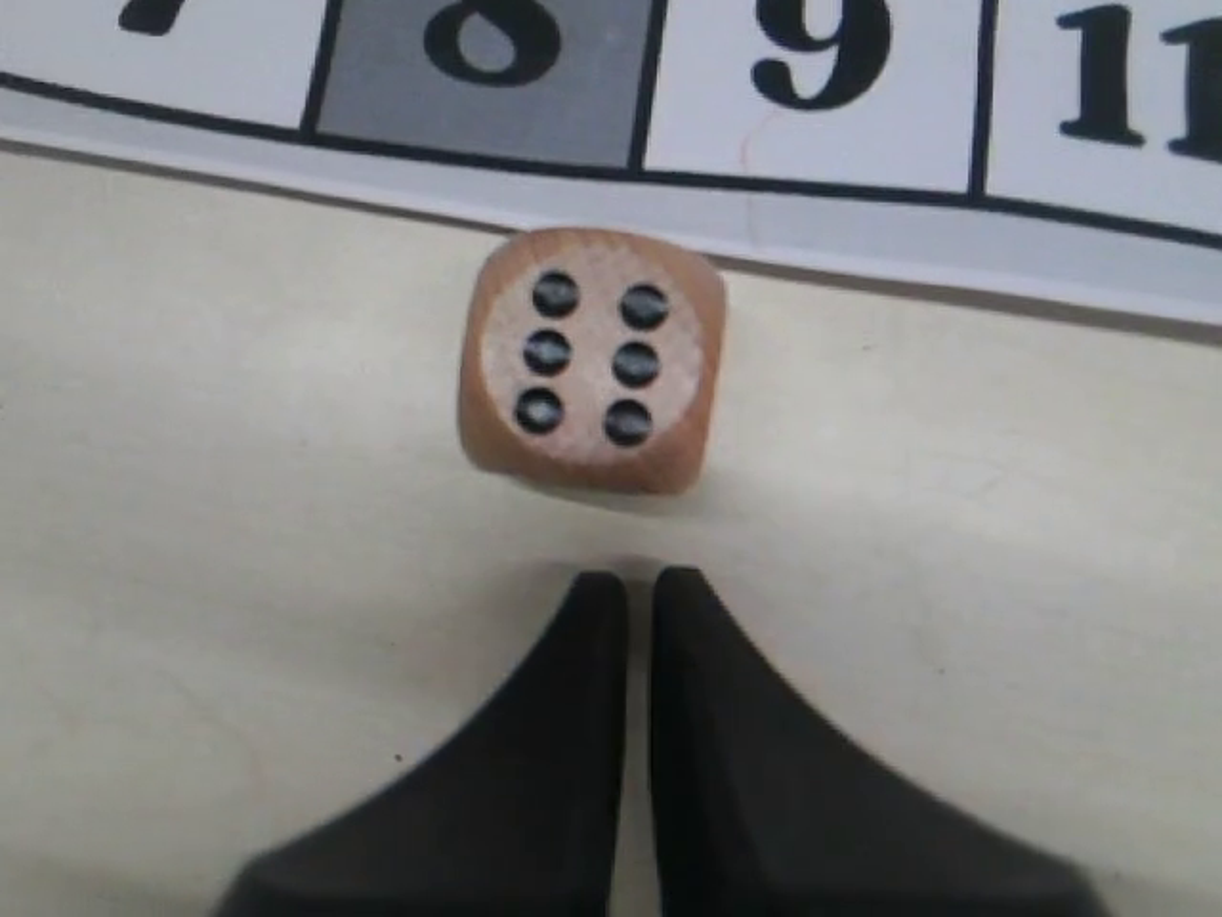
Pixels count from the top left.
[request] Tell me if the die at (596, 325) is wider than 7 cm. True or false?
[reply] False
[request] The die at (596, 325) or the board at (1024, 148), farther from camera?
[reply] The board
